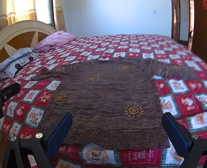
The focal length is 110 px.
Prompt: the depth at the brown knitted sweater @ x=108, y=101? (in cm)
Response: 34.0 cm

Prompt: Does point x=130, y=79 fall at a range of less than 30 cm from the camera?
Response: no

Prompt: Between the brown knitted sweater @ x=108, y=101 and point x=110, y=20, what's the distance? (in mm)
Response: 2281 mm

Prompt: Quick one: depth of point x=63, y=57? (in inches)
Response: 32.3 in

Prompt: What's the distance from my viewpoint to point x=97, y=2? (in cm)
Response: 189.6 cm

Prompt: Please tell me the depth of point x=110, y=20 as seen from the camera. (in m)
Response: 2.083 m

